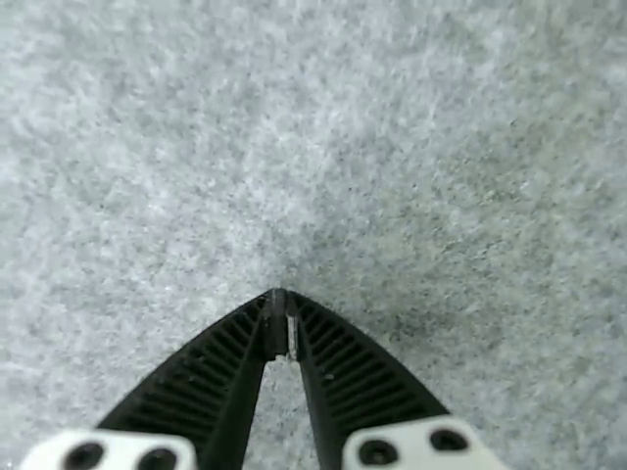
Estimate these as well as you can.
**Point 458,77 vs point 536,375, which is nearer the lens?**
It's point 458,77.

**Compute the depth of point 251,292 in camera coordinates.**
I'd estimate 11.8 cm.

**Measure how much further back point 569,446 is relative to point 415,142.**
2.6 cm more distance.

